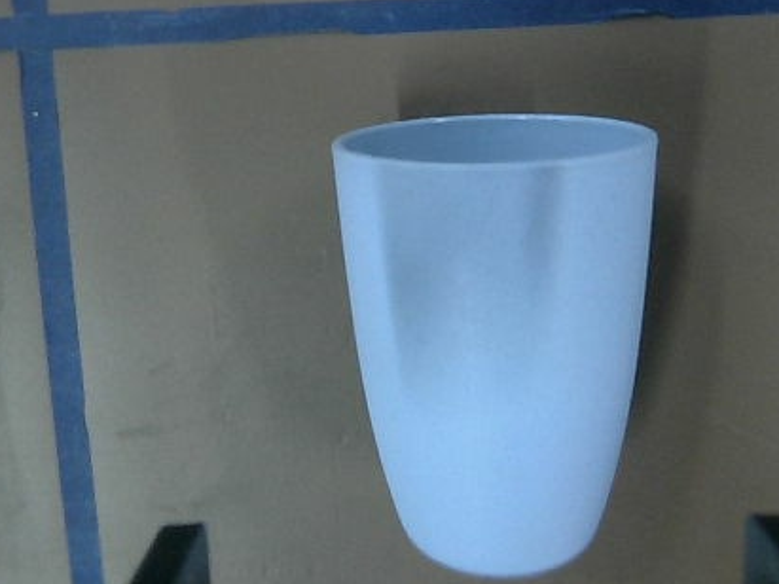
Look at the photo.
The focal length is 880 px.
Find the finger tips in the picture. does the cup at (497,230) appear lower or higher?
Higher
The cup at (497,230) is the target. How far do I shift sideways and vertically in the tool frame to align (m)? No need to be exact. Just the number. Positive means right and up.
[0.01, 0.05]
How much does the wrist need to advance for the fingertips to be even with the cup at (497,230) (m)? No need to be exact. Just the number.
0.03
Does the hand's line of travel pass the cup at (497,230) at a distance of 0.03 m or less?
Nope
